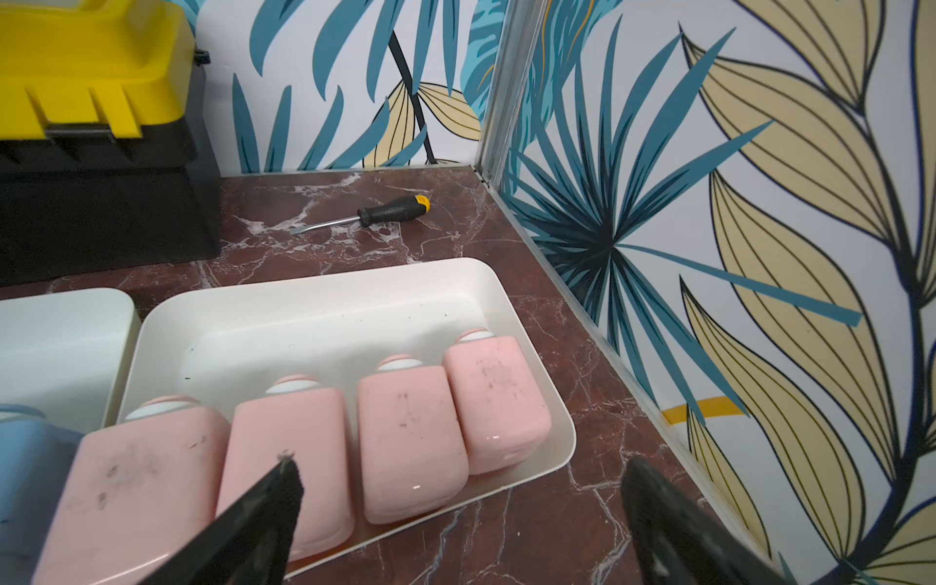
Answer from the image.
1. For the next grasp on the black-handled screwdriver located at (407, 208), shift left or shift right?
Left
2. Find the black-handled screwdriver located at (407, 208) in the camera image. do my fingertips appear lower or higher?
Lower
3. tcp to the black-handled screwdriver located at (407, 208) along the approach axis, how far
33.3 cm
